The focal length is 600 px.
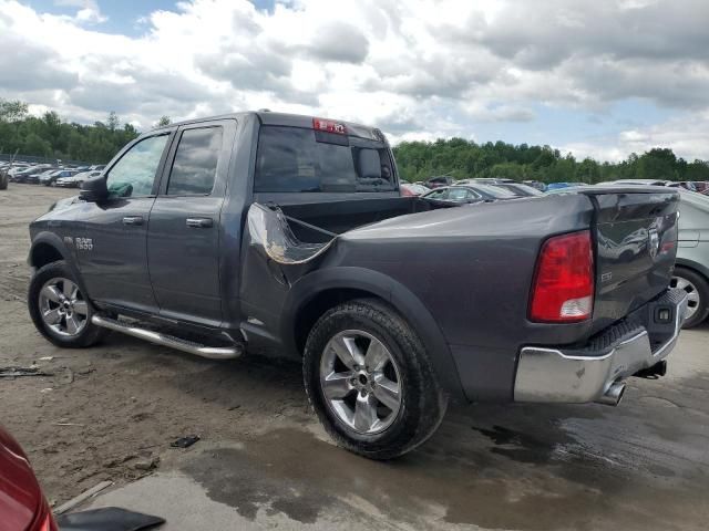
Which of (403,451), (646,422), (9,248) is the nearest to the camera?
(403,451)

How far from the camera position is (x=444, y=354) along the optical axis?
112 inches

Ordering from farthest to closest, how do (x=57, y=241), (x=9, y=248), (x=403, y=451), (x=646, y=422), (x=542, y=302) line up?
(x=9, y=248) → (x=57, y=241) → (x=646, y=422) → (x=403, y=451) → (x=542, y=302)

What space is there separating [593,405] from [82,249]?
13.4 feet

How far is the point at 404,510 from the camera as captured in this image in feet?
9.14

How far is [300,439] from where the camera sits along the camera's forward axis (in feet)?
11.5

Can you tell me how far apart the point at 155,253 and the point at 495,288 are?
2568 mm

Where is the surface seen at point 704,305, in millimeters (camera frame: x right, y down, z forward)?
(3687, 427, 6301)

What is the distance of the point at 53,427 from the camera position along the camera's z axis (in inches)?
143

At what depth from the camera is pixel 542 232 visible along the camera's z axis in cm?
256

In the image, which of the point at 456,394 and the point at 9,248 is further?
the point at 9,248

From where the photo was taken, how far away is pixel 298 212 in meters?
3.89

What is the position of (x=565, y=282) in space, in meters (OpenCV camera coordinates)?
(0.91, 0.07, 2.57)

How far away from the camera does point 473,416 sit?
3.92 meters

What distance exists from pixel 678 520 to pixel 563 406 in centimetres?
143

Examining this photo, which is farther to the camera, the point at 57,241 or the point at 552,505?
the point at 57,241

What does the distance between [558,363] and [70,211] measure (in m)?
4.19

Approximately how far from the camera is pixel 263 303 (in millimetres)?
3641

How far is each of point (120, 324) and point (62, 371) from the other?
62 cm

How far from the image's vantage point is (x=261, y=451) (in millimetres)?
3352

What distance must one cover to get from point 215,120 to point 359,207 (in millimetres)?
1177

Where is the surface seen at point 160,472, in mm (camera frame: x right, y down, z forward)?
(-1011, 1080, 3105)
